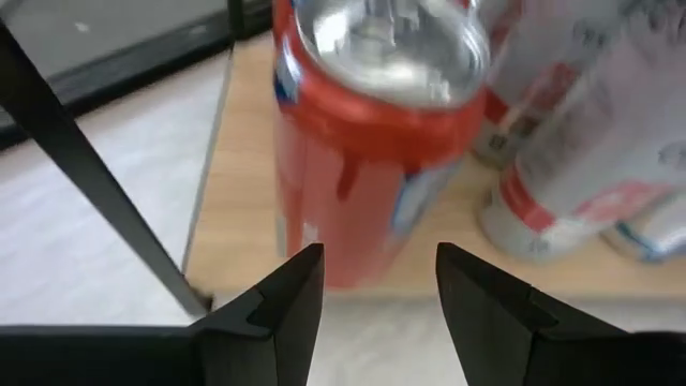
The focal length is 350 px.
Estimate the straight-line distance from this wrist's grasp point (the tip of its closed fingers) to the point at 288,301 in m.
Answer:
0.05

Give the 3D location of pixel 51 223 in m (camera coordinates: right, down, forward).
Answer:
(-0.183, 0.017, 0.214)

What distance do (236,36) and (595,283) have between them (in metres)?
0.30

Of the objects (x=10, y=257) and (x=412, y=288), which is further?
(x=10, y=257)

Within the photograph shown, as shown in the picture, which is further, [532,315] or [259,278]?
[259,278]

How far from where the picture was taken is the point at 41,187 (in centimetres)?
22.6

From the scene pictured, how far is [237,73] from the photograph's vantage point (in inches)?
9.94

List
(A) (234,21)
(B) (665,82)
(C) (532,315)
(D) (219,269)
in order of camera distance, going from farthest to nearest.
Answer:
(A) (234,21) → (D) (219,269) → (B) (665,82) → (C) (532,315)

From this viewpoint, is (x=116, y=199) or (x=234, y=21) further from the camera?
(x=234, y=21)

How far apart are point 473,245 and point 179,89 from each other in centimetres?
26.5

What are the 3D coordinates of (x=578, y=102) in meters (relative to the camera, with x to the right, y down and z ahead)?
(0.096, -0.039, 0.142)

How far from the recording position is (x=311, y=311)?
0.09m

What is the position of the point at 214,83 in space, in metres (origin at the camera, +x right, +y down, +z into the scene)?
(-0.116, -0.100, 0.307)

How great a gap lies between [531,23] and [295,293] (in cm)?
19.3

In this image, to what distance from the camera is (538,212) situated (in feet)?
0.57

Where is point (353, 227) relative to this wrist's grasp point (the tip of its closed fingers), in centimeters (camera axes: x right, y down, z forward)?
(-0.8, -0.9, 0.5)

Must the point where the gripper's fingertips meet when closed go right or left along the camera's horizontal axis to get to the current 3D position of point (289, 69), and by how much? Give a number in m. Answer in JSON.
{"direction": "left", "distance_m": 0.024}

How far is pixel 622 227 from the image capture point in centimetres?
21.2

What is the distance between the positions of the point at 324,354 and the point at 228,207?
99 mm

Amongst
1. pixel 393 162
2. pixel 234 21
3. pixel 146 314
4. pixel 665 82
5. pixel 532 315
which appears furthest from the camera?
pixel 234 21

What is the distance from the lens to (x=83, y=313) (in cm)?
18.9

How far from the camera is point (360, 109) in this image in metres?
0.08

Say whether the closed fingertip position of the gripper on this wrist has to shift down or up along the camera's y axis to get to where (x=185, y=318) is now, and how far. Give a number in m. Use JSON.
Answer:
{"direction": "down", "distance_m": 0.051}

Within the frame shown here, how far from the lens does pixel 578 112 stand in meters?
0.14

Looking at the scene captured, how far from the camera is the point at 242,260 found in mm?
173

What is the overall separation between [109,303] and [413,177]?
0.637 ft
